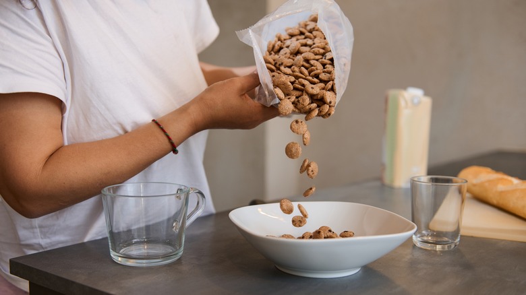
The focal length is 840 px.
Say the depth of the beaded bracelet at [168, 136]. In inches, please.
46.4 inches

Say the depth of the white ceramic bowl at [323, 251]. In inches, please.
39.4 inches

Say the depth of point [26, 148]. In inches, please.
44.1 inches

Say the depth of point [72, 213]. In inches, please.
50.4 inches

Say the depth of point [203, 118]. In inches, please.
47.4 inches

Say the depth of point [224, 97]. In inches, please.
47.0 inches

